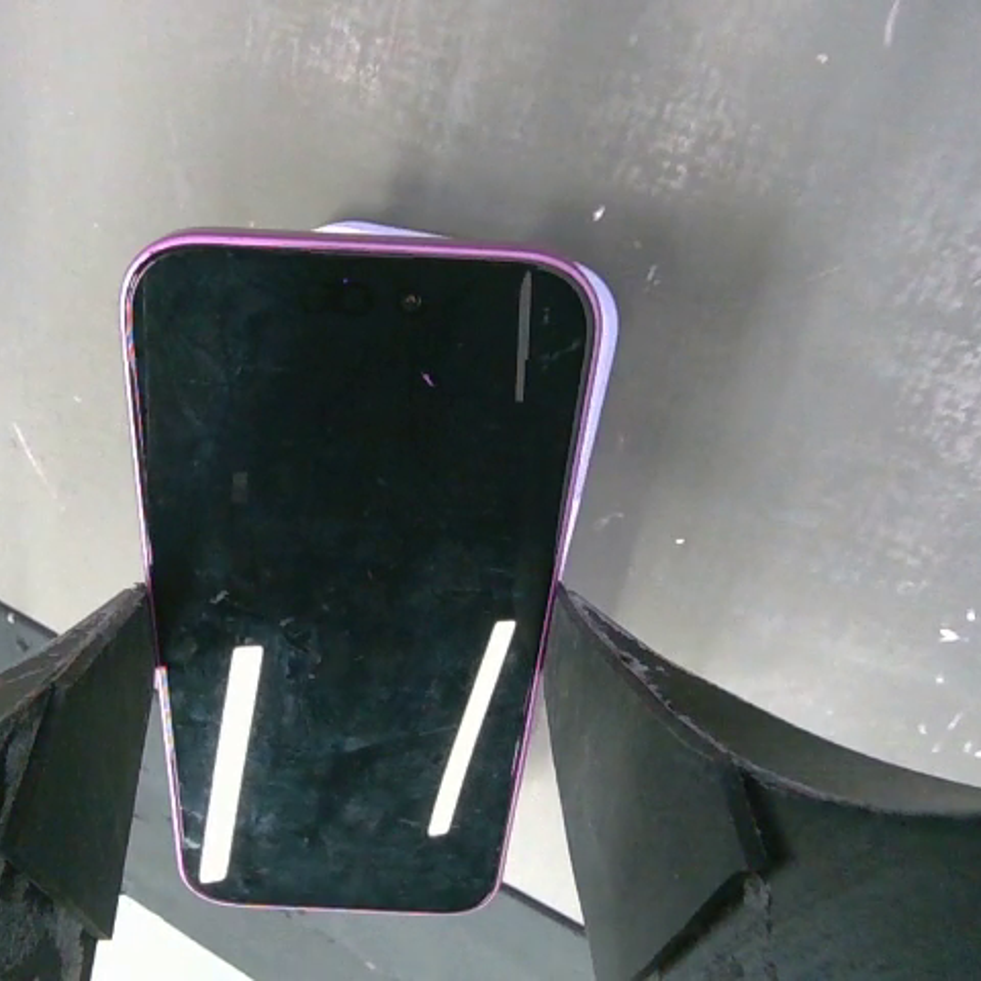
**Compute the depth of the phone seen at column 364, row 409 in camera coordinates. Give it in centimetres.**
~12.2 centimetres

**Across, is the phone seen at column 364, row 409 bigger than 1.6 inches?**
yes

